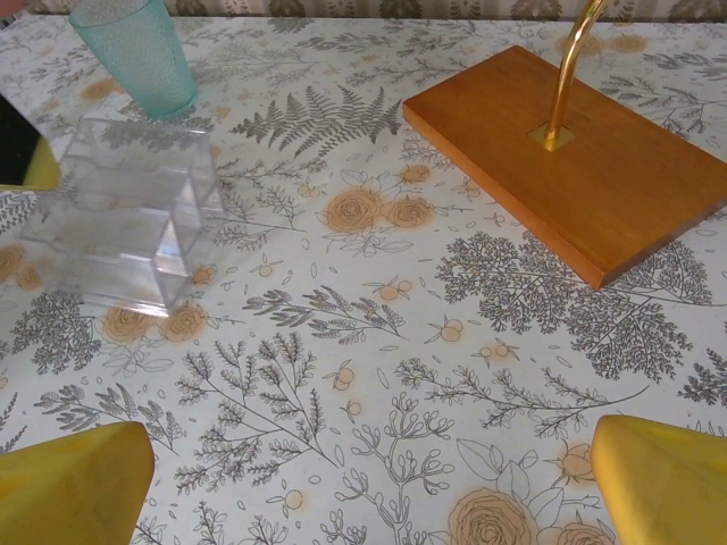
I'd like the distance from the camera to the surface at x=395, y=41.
About 17.7 inches

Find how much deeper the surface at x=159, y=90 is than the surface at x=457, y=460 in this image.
About 7.2 inches

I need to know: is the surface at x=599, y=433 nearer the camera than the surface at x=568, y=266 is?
Yes

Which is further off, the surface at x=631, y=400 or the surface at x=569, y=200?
The surface at x=569, y=200

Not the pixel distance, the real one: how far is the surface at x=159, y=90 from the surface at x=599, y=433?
About 17.6 inches

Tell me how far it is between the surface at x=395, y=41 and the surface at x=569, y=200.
About 10.7 inches

